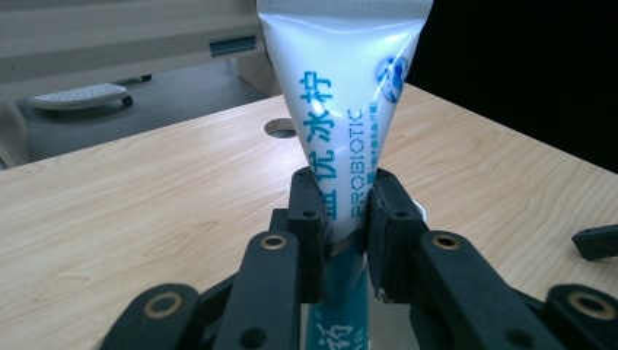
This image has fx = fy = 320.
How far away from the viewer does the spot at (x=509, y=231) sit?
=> It's roughly 27.2 centimetres from the lens.
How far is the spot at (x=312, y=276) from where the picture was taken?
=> I'd estimate 7.9 centimetres.
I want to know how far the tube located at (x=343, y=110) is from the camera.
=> Maybe 8.0 centimetres.
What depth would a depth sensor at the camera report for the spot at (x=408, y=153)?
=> 35.9 centimetres or so.
